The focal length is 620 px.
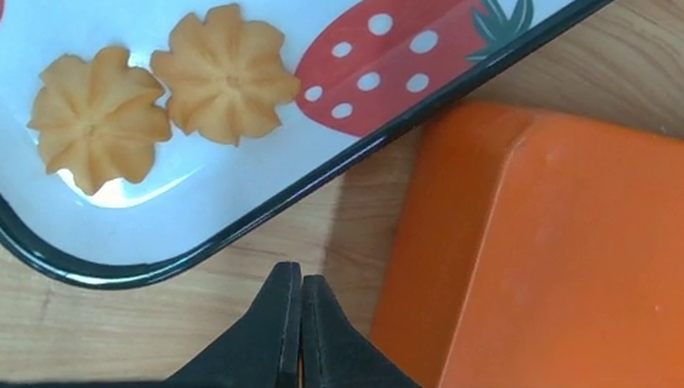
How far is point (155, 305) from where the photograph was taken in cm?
20.9

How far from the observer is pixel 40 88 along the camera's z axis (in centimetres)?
18.6

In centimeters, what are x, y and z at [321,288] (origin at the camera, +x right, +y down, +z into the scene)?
(-0.5, 2.0, 12.8)

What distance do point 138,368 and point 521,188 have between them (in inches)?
5.69

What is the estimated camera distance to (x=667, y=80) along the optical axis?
22.6cm

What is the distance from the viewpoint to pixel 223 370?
8.3 cm

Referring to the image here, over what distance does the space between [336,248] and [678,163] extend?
107mm

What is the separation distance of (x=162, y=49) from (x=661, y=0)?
17.0cm

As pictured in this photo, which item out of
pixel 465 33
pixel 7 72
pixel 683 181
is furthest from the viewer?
pixel 465 33

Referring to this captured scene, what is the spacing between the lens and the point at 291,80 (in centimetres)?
19.8

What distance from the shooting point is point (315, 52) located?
0.199 m

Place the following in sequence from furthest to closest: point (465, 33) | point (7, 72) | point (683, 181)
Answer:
point (465, 33), point (7, 72), point (683, 181)

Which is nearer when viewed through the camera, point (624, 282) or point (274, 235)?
point (624, 282)

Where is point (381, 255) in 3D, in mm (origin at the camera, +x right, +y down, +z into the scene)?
(14, 22, 220)

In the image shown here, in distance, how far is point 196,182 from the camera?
0.199m

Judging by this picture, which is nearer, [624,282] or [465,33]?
[624,282]

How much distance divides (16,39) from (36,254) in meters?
0.066

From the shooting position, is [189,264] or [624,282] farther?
[189,264]

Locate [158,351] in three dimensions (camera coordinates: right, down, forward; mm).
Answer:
(-65, 55, 212)

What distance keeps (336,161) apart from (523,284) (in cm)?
7.3

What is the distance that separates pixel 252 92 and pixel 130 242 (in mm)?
62

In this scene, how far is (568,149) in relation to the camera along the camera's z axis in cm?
15.3

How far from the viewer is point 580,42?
0.218 meters
